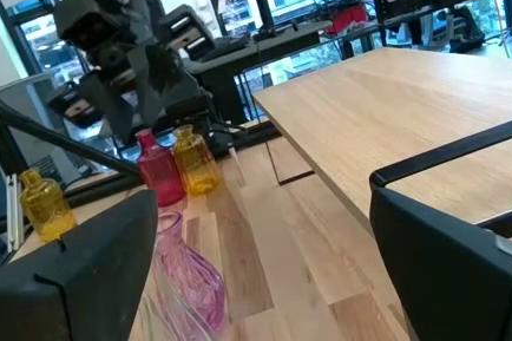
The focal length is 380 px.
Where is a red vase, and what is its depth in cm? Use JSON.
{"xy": [159, 172], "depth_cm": 64.3}
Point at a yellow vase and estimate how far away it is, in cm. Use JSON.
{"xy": [196, 163], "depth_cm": 63.3}
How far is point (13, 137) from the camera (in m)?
0.74
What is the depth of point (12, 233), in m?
0.69
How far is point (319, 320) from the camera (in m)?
0.32
